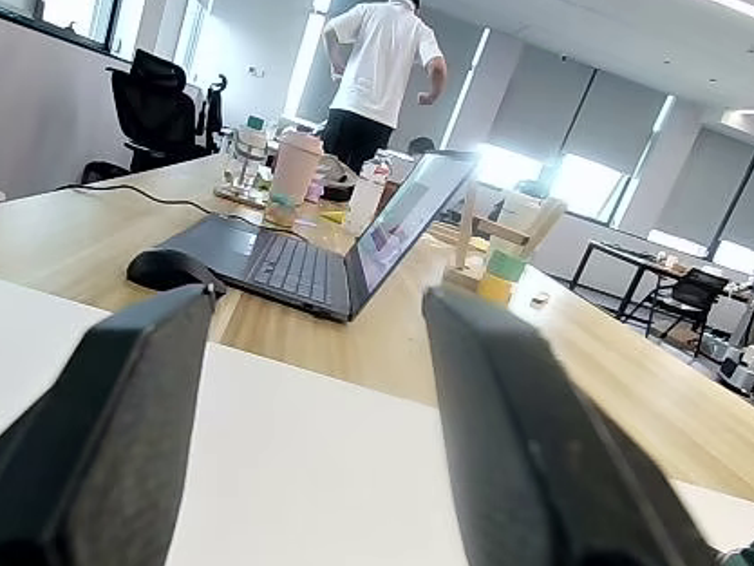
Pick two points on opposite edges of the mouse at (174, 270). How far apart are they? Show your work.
Actual span ~ 7.6 cm
Edges: (129, 265), (213, 276)
Span in pixels = sqrt((213 - 129)**2 + (276 - 265)**2) = 85 px
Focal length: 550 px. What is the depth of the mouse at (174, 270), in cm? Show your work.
Depth = focal length * actual span / span in pixels = 550 * 7.6 / 85 = 49.2 cm
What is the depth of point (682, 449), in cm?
54.4
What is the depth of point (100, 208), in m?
0.660
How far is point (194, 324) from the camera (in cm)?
9.1
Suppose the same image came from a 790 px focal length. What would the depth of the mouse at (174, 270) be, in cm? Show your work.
Depth = focal length * actual span / span in pixels = 790 * 7.6 / 85 = 70.6 cm
